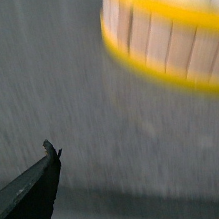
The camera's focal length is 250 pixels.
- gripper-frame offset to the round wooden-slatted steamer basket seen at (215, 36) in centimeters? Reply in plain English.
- 4.3 cm to the right, 2.7 cm up and 9.5 cm forward in the hand's frame.
